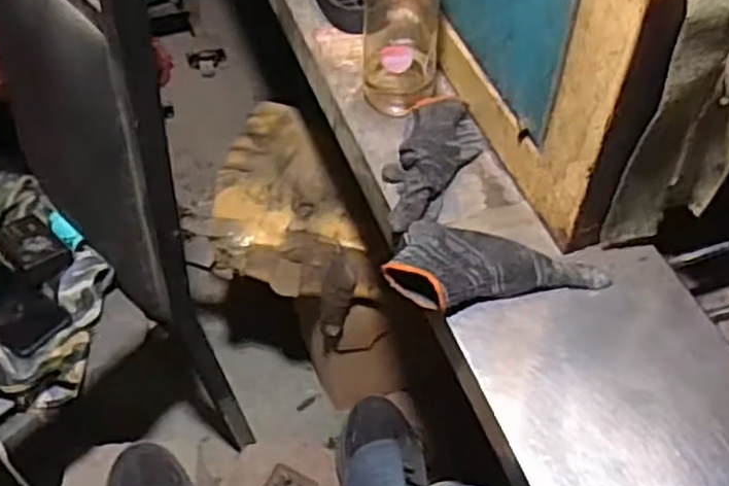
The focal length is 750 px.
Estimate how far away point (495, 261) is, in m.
0.627
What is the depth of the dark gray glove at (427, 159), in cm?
70.8
